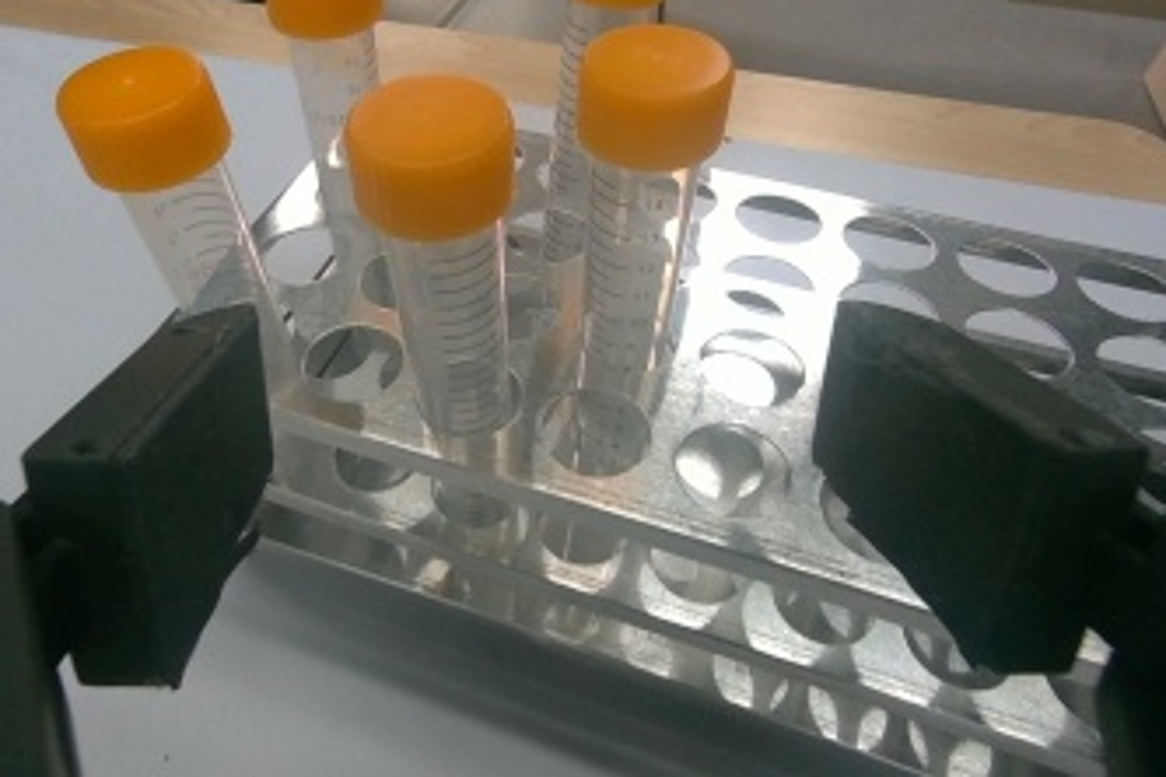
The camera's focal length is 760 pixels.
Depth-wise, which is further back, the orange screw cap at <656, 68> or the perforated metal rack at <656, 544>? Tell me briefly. My answer is the perforated metal rack.
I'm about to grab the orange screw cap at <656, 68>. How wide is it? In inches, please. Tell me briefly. 0.7 inches
